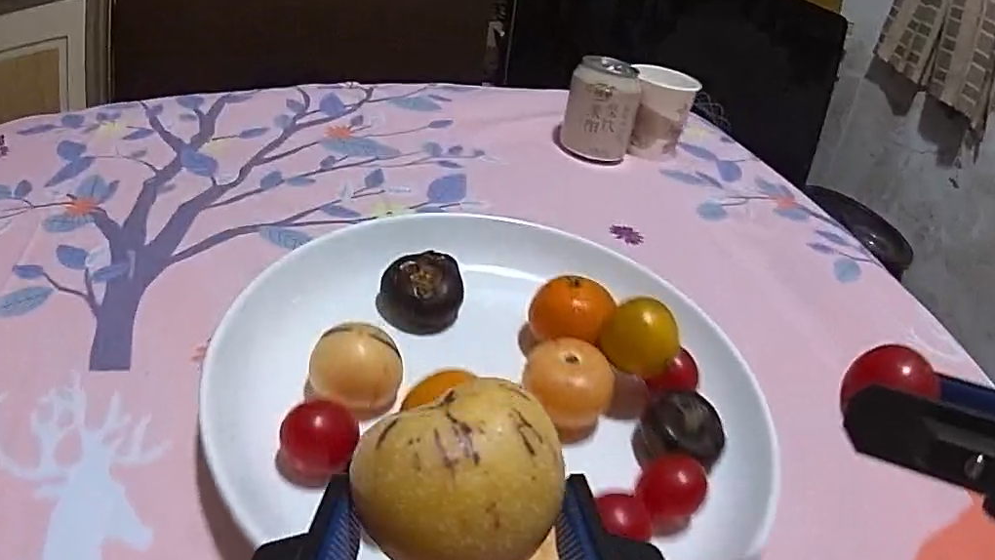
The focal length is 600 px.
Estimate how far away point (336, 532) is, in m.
0.102
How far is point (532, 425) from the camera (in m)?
0.110
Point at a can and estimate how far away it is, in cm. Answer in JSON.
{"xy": [602, 95], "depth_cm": 48.8}
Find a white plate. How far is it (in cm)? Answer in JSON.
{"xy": [256, 364], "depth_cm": 25.8}
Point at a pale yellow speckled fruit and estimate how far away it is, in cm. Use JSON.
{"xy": [456, 483], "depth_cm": 10.1}
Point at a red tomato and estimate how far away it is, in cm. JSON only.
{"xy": [890, 364], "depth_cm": 12.7}
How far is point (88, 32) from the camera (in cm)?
94.3
